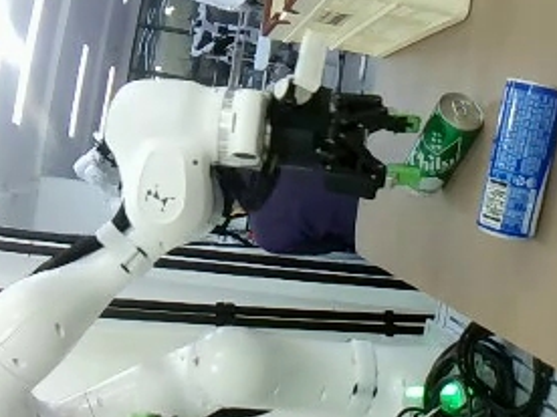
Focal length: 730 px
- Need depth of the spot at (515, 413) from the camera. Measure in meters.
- around 0.826 meters
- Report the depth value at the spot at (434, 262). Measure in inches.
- around 32.9 inches
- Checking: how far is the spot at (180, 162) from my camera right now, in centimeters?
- around 76.4 centimeters
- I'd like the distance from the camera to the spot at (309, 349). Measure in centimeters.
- around 99.6 centimeters
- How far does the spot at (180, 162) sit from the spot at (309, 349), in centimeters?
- around 36.6 centimeters
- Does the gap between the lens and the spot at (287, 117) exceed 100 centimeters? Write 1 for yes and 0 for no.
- 0
